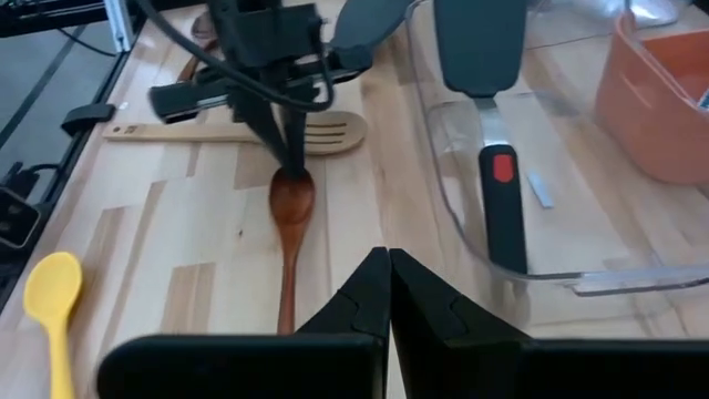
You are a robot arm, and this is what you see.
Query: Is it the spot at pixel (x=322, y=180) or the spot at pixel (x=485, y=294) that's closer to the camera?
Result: The spot at pixel (x=485, y=294)
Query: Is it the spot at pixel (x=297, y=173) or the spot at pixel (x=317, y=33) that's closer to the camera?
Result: The spot at pixel (x=317, y=33)
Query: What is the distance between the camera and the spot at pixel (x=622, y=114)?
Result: ~30.0 cm
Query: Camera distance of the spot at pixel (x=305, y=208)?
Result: ~30.5 cm
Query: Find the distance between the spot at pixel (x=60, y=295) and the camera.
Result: ~28.3 cm
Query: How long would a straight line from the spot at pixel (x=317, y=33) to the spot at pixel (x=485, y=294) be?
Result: ~21.9 cm
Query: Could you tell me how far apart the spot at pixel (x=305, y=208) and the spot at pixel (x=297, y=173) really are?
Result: ~3.4 cm
